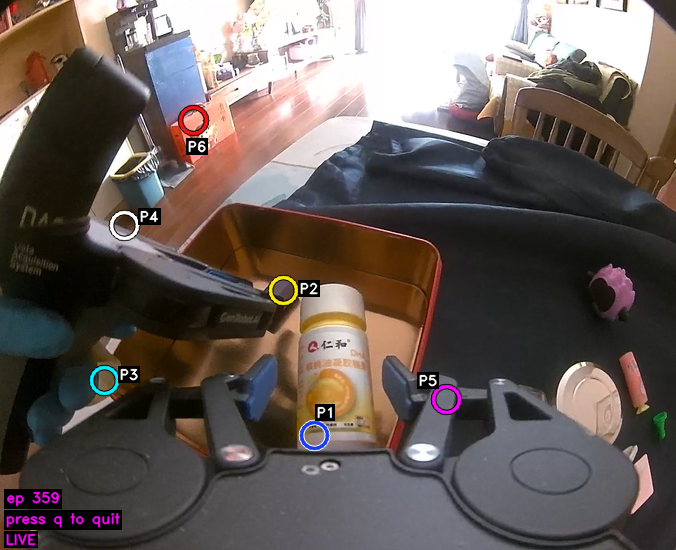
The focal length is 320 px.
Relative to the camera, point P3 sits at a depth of 11.6 centimetres.
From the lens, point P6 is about 179.1 centimetres away.
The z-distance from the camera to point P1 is 15.1 centimetres.
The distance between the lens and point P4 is 155.8 centimetres.
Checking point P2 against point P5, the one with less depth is point P5.
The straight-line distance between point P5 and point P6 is 225.8 centimetres.
